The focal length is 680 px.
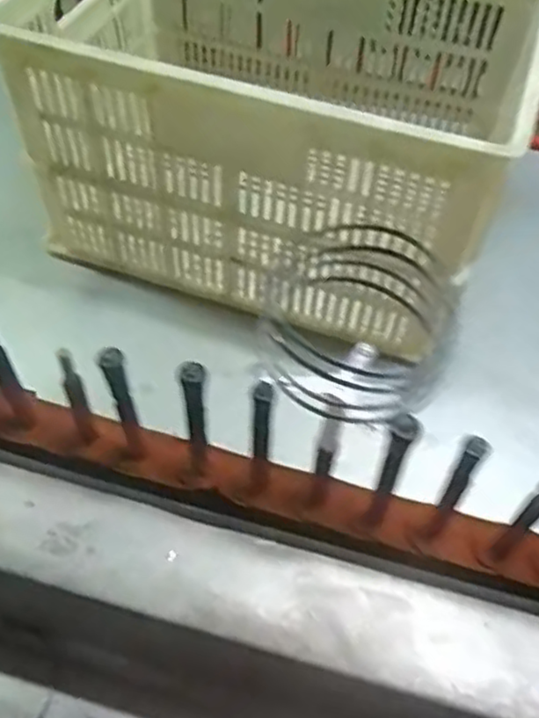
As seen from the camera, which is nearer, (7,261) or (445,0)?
(445,0)

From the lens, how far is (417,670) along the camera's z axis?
535mm

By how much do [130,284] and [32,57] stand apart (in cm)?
26.0

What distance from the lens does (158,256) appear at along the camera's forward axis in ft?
2.459

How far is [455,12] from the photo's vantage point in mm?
732

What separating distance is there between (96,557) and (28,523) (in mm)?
74

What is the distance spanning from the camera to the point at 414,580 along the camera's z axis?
580 millimetres

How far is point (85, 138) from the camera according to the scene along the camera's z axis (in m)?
0.652

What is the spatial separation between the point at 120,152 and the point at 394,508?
41.1 cm

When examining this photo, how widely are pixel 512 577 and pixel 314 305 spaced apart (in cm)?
31.8

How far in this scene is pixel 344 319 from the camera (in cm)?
70.8

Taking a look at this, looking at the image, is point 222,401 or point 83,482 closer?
point 83,482

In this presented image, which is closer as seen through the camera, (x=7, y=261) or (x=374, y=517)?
(x=374, y=517)

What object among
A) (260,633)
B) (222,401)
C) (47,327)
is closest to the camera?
(260,633)

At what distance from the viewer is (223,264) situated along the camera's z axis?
2.403 feet

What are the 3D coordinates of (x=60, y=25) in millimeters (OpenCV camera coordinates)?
(-215, -343, 699)

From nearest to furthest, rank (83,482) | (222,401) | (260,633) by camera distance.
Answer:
1. (260,633)
2. (83,482)
3. (222,401)

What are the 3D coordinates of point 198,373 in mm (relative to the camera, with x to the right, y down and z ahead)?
(-52, 10, 498)

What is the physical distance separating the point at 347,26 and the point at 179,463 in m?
0.542

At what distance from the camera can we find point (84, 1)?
0.728 meters

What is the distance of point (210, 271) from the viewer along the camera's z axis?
2.440ft

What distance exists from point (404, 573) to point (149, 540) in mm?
220

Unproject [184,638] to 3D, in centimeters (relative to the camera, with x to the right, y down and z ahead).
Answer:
(-9.1, 29.7, 73.0)
